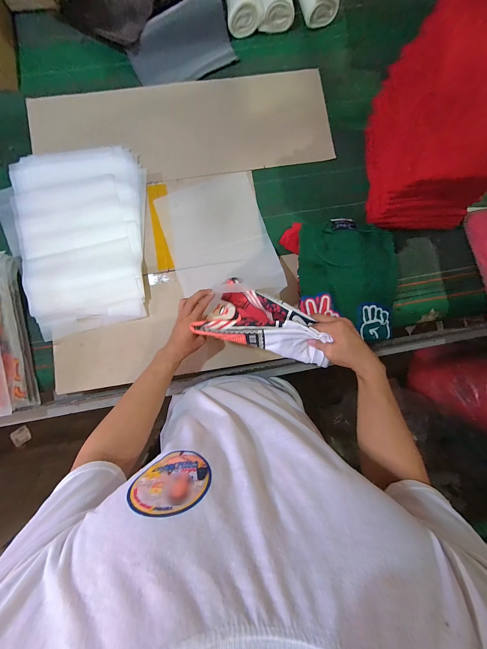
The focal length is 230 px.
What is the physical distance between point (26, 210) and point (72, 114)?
28.1cm

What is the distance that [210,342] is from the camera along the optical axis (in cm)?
56.3

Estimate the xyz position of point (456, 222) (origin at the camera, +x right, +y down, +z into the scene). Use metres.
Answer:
(0.518, -0.249, 0.578)

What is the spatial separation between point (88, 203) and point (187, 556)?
68.9cm

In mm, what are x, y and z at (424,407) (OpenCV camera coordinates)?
(974, 448, 1273)

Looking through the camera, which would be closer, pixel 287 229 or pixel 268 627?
pixel 268 627

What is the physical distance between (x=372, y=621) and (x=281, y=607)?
0.06 metres

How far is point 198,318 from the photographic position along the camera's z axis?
473 mm

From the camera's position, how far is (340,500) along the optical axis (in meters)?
0.22

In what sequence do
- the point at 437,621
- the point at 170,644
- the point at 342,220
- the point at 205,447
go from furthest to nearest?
the point at 342,220 → the point at 205,447 → the point at 437,621 → the point at 170,644

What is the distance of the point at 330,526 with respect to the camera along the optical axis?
196mm

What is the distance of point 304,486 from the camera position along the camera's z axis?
9.28 inches

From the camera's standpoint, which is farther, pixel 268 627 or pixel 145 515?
pixel 145 515

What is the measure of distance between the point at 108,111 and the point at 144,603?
3.032 feet

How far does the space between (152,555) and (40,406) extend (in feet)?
1.85

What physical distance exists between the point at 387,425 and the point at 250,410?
220mm

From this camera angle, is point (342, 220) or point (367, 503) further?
point (342, 220)

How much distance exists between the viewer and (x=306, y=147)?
0.62 m

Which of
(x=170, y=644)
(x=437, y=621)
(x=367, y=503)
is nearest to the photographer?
(x=170, y=644)

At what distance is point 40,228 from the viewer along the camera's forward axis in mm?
538

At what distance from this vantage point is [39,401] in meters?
0.54

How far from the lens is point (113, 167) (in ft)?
1.89

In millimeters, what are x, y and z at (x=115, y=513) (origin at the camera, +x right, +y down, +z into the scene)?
(-110, 163, 198)
